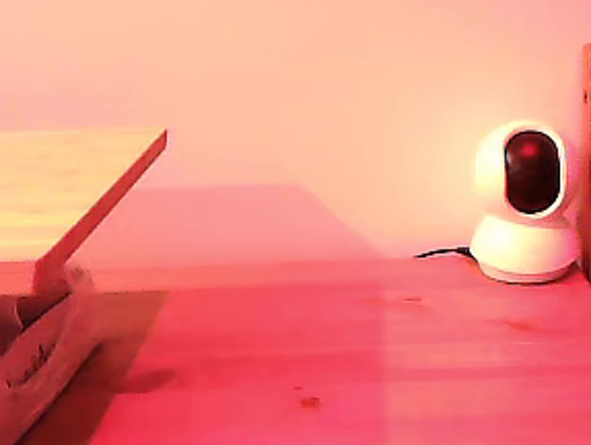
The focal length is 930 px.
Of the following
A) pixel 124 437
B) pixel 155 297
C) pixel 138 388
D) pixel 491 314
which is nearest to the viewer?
pixel 124 437

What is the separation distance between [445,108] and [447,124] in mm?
13

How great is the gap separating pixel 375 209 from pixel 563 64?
18.8 centimetres

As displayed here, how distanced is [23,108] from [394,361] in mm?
351

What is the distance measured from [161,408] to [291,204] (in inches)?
9.99

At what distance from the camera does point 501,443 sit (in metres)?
0.500

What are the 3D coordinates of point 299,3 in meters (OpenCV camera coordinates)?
(0.004, -0.166, 0.726)

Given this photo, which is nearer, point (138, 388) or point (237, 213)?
point (138, 388)

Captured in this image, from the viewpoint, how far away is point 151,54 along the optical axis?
28.90 inches

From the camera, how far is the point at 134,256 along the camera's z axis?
2.573 feet

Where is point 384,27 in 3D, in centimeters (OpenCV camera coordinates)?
(6.9, -15.0, 73.3)

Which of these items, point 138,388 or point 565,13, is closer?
point 138,388

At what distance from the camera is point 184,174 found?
2.507ft

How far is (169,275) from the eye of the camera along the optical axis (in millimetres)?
788

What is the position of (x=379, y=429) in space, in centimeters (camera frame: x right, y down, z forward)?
(4.8, 11.9, 52.7)

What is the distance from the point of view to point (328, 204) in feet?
2.538

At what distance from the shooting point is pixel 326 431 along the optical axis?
0.529m

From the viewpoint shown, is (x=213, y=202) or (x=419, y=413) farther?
(x=213, y=202)

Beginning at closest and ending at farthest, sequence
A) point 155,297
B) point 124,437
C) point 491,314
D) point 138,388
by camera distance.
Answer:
1. point 124,437
2. point 138,388
3. point 491,314
4. point 155,297

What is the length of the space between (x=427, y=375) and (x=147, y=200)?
0.298 m

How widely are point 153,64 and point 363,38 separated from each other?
0.532 feet

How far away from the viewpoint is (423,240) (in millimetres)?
782

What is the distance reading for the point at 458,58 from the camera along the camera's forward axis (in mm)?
740
